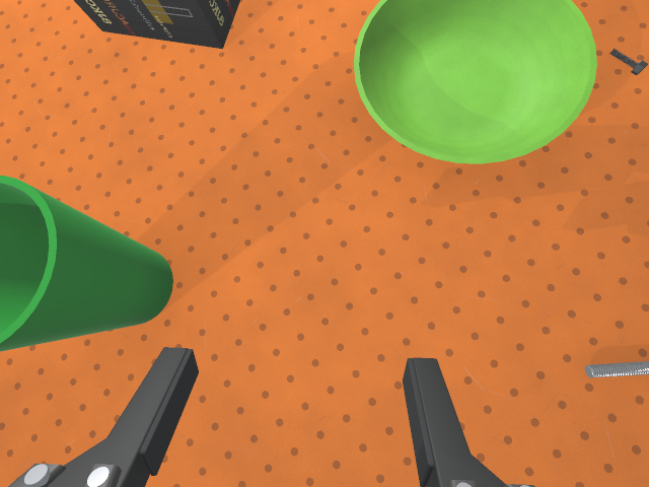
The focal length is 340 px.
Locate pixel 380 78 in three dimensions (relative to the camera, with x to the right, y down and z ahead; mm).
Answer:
(34, -98, 205)

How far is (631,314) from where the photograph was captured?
6.76 inches

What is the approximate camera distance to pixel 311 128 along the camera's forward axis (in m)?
0.218

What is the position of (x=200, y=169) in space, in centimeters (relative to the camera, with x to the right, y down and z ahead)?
(-7.9, -4.7, 22.2)

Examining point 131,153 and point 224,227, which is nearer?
point 224,227

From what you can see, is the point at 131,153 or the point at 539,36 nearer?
the point at 539,36

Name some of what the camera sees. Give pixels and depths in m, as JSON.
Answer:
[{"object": "bowl", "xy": [475, 74], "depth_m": 0.207}, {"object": "cup", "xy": [1, 268], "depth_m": 0.159}]

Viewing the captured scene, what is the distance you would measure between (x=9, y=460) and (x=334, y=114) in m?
0.275

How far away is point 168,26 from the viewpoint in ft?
0.761

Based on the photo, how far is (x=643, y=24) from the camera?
204mm

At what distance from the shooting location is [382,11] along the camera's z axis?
0.651ft

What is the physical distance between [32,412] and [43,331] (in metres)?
0.118

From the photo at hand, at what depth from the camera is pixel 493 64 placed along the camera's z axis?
0.678ft

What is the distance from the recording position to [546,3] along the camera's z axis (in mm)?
189

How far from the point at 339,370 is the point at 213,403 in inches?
2.81

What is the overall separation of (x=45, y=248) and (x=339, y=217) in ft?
0.496

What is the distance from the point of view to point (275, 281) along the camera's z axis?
7.87 inches
